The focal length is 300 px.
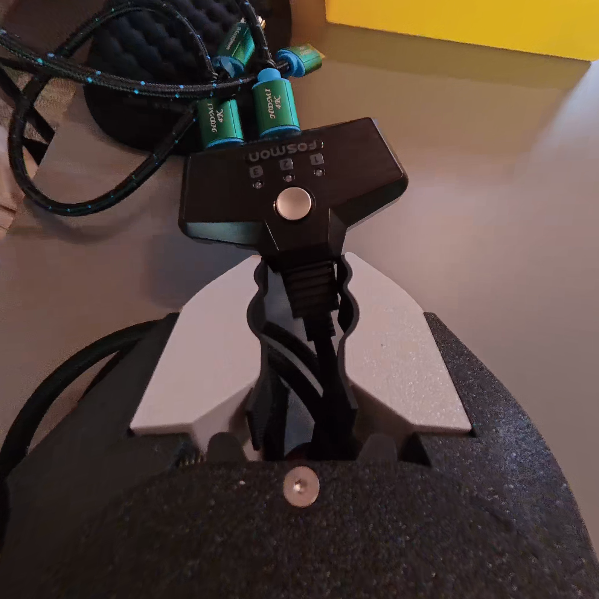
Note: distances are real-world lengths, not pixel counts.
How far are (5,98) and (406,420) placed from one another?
87.2 cm

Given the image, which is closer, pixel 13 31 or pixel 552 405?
pixel 552 405

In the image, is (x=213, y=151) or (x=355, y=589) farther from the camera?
(x=213, y=151)

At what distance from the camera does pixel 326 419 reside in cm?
13.7

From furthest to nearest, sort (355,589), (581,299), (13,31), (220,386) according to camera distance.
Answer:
(13,31)
(581,299)
(220,386)
(355,589)

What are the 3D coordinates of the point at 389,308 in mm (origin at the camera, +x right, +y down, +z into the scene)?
(29, 2, 96)

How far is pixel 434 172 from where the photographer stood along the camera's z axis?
0.21 metres

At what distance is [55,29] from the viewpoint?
25.3cm

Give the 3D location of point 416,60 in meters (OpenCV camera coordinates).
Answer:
(0.101, -0.204, 0.240)

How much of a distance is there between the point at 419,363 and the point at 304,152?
9.8 cm

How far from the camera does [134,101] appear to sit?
0.18 metres

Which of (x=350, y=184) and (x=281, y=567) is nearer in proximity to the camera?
(x=281, y=567)

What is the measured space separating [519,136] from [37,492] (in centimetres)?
32.8

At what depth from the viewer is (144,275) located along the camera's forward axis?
170mm

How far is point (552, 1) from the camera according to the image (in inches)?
8.55

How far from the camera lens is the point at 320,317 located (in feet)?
0.41

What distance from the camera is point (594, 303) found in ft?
0.65

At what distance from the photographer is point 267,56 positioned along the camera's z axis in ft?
0.47

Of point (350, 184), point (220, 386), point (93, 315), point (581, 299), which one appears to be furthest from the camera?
point (581, 299)

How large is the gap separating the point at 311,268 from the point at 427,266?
0.10 metres

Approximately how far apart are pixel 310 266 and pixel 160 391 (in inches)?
2.88

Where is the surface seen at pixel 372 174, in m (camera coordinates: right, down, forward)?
(0.031, -0.054, 0.124)
